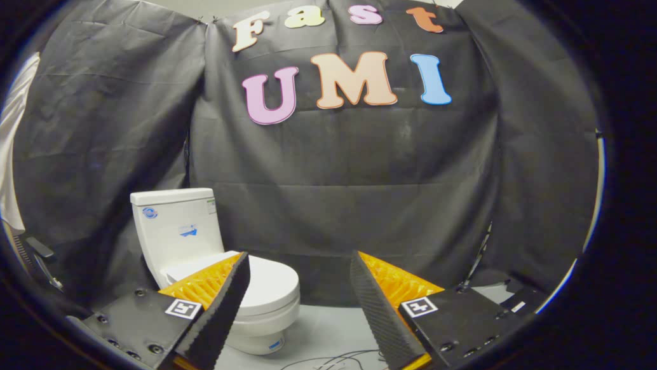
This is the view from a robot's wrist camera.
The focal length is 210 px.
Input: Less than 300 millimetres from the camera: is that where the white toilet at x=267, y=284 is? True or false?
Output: false
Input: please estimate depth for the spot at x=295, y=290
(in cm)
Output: 48.8 centimetres
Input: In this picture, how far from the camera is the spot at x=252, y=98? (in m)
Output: 0.853 metres
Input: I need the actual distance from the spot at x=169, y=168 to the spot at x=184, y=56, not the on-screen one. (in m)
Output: 0.753 metres
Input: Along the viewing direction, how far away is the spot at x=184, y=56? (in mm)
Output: 733 millimetres
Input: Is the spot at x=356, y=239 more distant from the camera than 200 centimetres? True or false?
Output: false
